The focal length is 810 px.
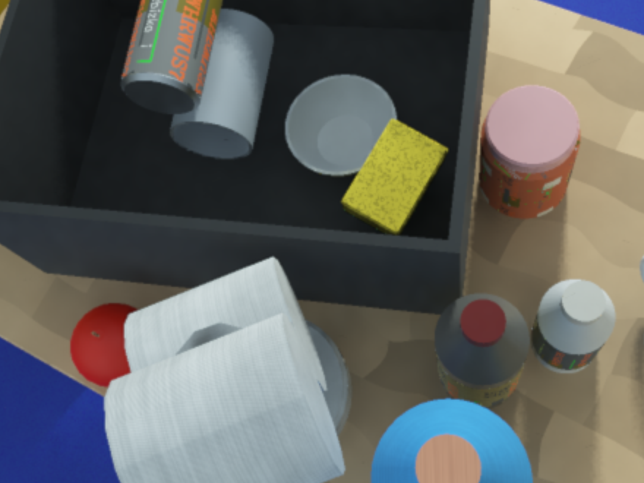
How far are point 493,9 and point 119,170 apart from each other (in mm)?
409

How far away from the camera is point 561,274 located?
71.2 cm

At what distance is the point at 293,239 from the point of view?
0.582 metres

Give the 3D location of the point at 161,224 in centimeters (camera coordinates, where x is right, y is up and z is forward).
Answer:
(-11.8, 1.2, 60.1)

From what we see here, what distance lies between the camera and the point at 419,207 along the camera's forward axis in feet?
2.468

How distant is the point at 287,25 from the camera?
2.772 feet

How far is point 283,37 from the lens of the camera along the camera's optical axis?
841 mm

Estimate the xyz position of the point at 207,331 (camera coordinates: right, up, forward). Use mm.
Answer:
(-72, -56, 511)

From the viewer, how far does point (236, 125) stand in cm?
70.1

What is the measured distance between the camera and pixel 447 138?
0.772 m

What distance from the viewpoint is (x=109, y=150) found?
2.716 feet

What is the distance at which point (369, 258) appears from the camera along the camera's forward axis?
1.958ft

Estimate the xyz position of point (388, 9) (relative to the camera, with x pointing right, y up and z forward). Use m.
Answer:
(0.065, 0.227, 0.794)

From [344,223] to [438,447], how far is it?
39.8 cm

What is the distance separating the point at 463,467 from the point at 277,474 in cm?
10.9

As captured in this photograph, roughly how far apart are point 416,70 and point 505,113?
171 millimetres

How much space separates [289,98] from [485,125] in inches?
9.22
